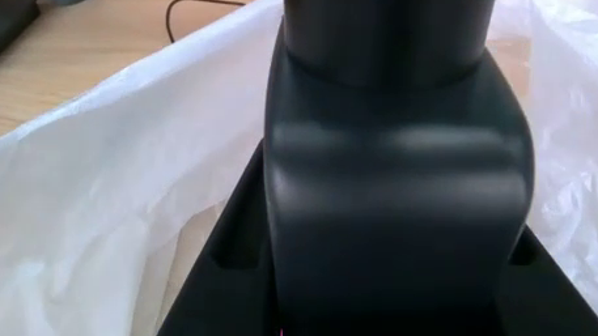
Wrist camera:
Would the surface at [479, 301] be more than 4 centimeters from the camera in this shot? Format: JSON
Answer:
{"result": true}
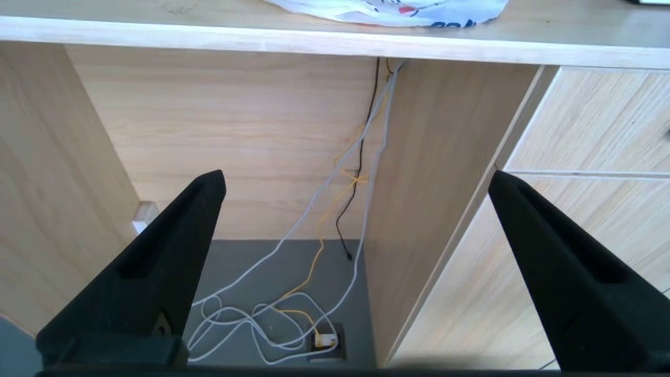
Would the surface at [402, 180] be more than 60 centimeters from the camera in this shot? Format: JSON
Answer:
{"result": true}
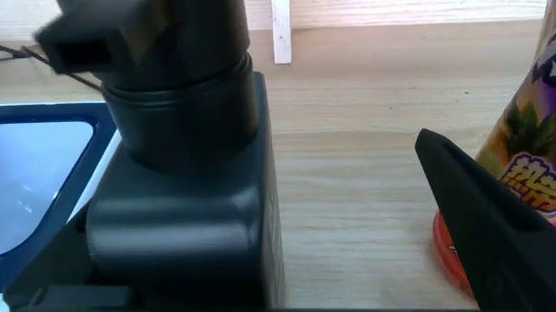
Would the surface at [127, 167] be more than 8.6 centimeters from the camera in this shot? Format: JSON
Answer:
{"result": false}
